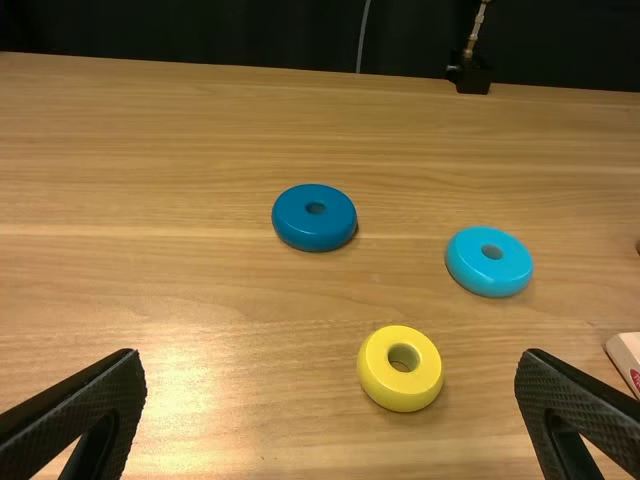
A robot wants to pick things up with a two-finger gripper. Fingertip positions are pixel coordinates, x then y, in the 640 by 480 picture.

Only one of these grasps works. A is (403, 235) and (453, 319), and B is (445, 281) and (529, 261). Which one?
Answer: B

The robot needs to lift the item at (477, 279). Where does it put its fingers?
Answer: [[434, 242], [540, 294]]

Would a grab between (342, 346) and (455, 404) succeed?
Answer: Yes

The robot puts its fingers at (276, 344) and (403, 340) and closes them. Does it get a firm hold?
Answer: No

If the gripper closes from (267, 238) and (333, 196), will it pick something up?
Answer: Yes

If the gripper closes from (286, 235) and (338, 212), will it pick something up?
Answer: No

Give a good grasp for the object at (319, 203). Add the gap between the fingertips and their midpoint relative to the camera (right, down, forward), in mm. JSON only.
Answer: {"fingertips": [[258, 217], [368, 228]], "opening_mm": 88, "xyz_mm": [-8, -12, 314]}

